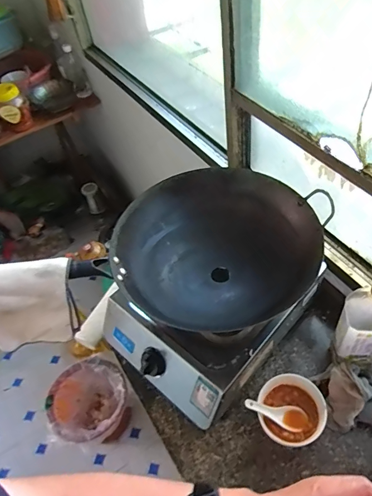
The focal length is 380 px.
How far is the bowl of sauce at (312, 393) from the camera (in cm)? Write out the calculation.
Edges: (292, 373), (292, 448)
True size parallel to the image plane: about 13.2 cm
Size in the image = 448 - 373 = 75 px
Depth = focal length * true size / size in the image = 380 * 13.2 / 75 = 66.9 cm
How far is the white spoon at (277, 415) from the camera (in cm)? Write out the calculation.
Edges: (244, 402), (309, 424)
True size parallel to the image plane: about 11.9 cm
Size in the image = sqrt((309 - 244)^2 + (424 - 402)^2) = 69 px
Depth = focal length * true size / size in the image = 380 * 11.9 / 69 = 65.5 cm
